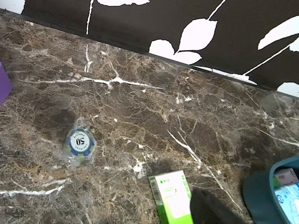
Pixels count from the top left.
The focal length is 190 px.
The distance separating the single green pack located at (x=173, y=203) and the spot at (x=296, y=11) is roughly 16.1 in.
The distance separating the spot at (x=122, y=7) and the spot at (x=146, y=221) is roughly 14.3 in.
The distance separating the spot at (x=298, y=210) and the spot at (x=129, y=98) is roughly 11.8 in.
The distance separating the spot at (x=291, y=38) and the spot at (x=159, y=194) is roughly 17.0 in.
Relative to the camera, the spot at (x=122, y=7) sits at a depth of 15.2 in.
